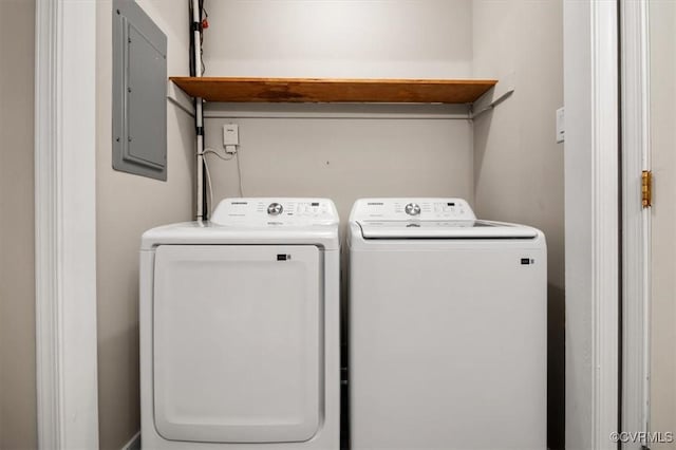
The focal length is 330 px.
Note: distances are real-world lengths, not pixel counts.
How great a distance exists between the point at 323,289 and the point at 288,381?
309mm

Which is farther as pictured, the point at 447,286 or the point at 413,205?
the point at 413,205

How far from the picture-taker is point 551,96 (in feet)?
4.09

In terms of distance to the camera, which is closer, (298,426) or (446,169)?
(298,426)

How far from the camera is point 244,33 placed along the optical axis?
190 cm

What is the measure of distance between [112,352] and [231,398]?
0.46 metres

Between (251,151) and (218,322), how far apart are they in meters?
1.13

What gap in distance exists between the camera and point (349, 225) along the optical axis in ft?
4.21

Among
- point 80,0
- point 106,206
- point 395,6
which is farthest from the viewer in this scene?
point 395,6

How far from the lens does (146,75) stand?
134 centimetres

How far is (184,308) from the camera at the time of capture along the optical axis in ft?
3.42

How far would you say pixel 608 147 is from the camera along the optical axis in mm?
964

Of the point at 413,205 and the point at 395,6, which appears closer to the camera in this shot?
the point at 413,205

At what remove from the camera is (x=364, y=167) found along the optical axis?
1.93 meters

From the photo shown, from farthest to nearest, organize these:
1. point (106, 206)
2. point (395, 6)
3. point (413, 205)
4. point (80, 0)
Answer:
point (395, 6)
point (413, 205)
point (106, 206)
point (80, 0)

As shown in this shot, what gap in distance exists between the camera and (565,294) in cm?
111

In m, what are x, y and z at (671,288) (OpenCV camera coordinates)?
(0.88, 0.17, 0.88)

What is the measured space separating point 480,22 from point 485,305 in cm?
161

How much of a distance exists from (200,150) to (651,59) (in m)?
1.88

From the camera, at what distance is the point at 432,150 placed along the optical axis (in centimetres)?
194

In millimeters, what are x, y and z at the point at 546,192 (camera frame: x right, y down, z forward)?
(799, -123, 1275)

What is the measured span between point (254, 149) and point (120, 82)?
0.79 m

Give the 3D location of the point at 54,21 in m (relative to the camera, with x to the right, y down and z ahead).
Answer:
(-0.76, -0.55, 0.90)
